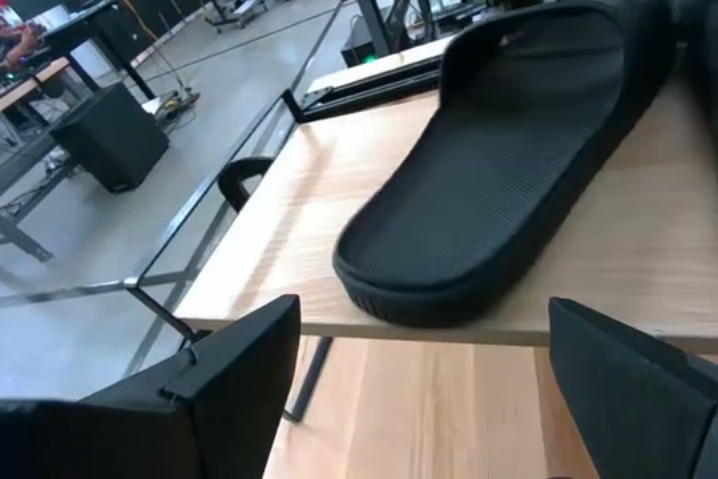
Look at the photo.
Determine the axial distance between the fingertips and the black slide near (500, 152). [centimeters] It's 12.5 centimeters.
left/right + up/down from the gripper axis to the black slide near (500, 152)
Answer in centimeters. You'd move 4.5 centimeters to the right and 2.4 centimeters up.
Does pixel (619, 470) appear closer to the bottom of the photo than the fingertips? Yes.
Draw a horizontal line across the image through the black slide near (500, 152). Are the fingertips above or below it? The fingertips appear below the black slide near (500, 152) in the image.
